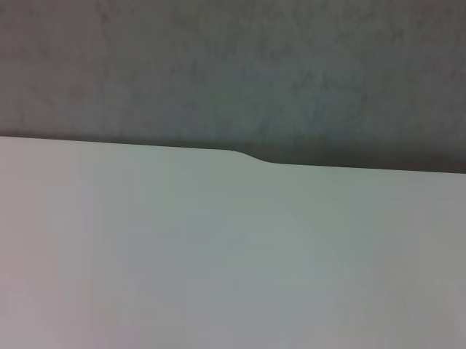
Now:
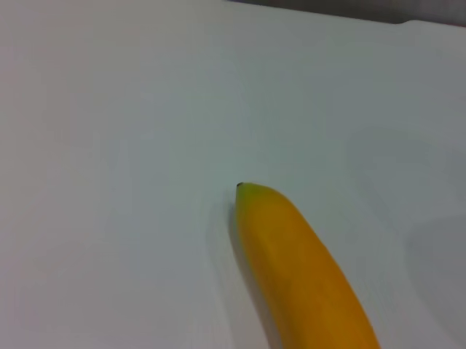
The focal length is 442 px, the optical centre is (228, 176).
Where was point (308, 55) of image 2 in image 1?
[409, 221]
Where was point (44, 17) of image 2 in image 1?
[206, 201]
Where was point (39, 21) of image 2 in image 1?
[203, 206]
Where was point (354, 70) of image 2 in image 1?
[450, 235]
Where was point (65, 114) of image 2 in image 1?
[237, 297]
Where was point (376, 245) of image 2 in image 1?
out of view
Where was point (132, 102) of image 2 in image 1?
[281, 282]
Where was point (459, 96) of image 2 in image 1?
out of view
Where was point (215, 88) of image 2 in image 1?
[340, 263]
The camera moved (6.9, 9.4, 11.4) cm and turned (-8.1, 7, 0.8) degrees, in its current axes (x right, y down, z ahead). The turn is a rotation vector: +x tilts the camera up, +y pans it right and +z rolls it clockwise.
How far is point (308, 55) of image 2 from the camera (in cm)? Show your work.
Same point in image 1: (409, 221)
Lens distortion: small
Without the rotation = (409, 221) rotated by (8.1, -7, -0.8) degrees = (348, 156)
Parallax in y = 156 - 55 = 101 px
Pixels from centre = 156 - 176 = -20 px
Depth = (focal length * move down - pixels from centre * move ahead) / parallax = (442 * 9.4 - (-20) * 11.4) / 101 = (4154.8 - (-228)) / 101 = 4382.8 / 101 = 43.4 cm
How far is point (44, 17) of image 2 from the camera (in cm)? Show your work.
Same point in image 1: (206, 201)
Lens distortion: small
Without the rotation = (206, 201) rotated by (8.1, -7, -0.8) degrees = (151, 139)
Parallax in y = 139 - 17 = 122 px
Pixels from centre = 139 - 176 = -37 px
Depth = (focal length * move down - pixels from centre * move ahead) / parallax = (442 * 9.4 - (-37) * 11.4) / 122 = (4154.8 - (-421.8)) / 122 = 4576.6 / 122 = 37.5 cm
